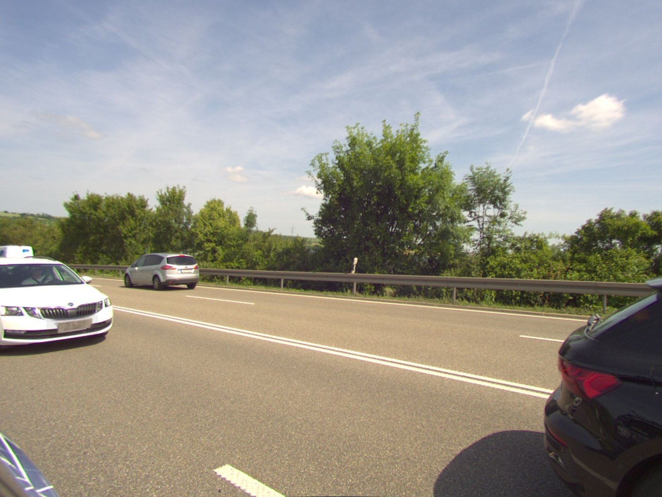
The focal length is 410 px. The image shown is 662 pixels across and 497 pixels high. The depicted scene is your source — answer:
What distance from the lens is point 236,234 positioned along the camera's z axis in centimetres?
2448

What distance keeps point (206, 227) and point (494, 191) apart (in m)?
20.8

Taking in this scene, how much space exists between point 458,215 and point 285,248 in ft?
32.3

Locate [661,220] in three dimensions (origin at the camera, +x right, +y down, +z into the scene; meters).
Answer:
(10.04, -0.83, 12.34)

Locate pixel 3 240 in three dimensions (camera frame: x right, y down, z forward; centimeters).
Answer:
(-4101, -100, 5248)

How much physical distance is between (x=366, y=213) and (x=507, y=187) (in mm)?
5820

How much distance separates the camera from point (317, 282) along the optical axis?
1917 cm

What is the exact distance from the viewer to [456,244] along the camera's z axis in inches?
623

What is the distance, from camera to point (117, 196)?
37.0 meters

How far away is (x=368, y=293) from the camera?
56.1ft

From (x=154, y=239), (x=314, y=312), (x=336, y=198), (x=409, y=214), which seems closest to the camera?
(x=314, y=312)

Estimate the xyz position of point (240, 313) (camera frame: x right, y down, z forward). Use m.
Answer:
(-2.40, 1.66, 10.97)

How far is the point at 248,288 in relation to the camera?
61.9 feet

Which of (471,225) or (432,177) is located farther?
(471,225)

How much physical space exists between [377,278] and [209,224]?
19.1 meters

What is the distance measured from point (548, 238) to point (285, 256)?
1277 cm

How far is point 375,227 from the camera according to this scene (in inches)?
683

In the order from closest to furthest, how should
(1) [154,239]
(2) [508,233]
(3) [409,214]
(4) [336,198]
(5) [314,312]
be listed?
(5) [314,312] < (2) [508,233] < (3) [409,214] < (4) [336,198] < (1) [154,239]

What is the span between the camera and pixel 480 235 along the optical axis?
15.1 meters

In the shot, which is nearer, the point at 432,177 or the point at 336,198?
the point at 432,177

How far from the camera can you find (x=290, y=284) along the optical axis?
20425 mm

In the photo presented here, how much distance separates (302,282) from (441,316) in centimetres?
1055

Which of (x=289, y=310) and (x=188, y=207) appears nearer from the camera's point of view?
(x=289, y=310)
